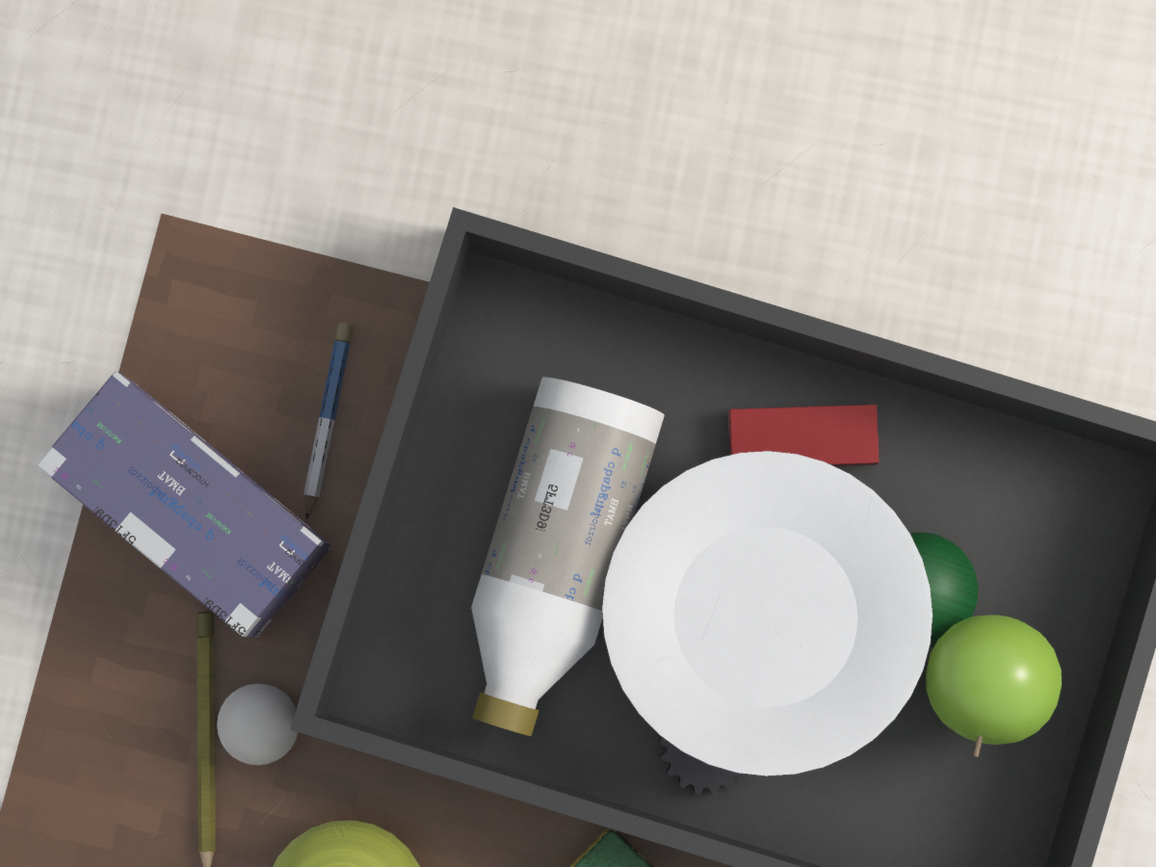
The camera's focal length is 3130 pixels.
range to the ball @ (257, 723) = 5.0 feet
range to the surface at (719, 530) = 5.0 feet
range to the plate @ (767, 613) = 4.9 feet
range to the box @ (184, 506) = 4.9 feet
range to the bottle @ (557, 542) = 4.9 feet
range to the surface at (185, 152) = 5.2 feet
